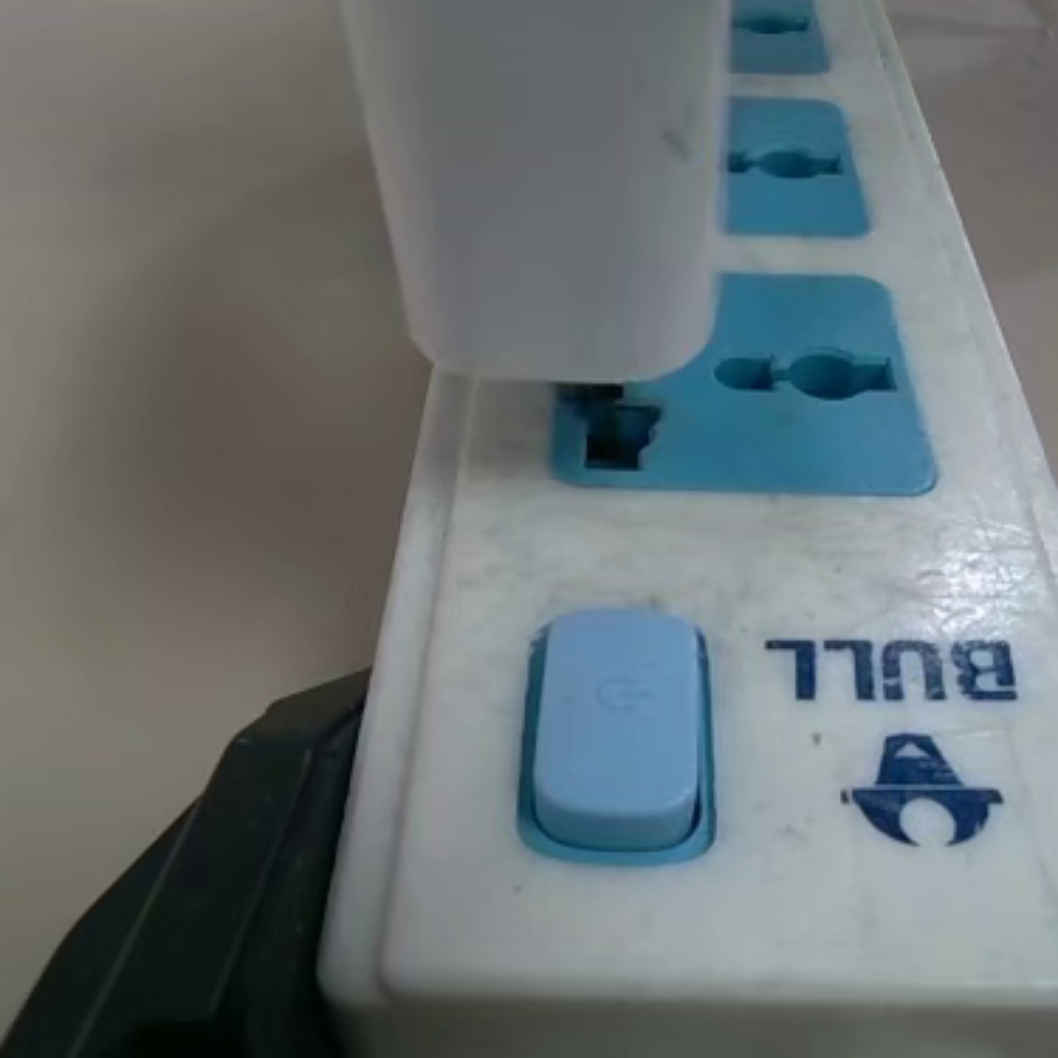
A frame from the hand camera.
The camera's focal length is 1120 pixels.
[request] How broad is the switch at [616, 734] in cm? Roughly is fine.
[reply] 1 cm
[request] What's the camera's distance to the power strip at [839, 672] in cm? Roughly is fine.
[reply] 8 cm
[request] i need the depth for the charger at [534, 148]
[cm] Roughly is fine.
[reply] 7 cm
